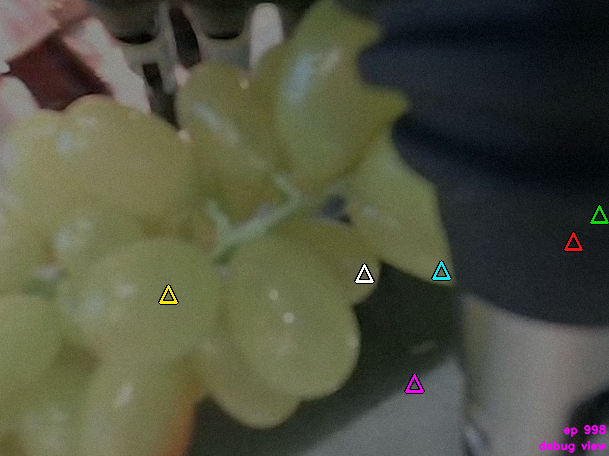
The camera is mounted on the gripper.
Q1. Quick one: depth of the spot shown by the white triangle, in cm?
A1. 11 cm.

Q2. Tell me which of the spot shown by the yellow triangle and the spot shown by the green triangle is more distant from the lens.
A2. The spot shown by the yellow triangle.

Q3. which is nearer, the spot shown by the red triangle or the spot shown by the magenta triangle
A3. The spot shown by the red triangle.

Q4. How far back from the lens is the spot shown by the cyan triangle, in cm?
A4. 9 cm.

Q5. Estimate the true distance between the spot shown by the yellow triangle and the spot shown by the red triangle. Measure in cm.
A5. 7 cm.

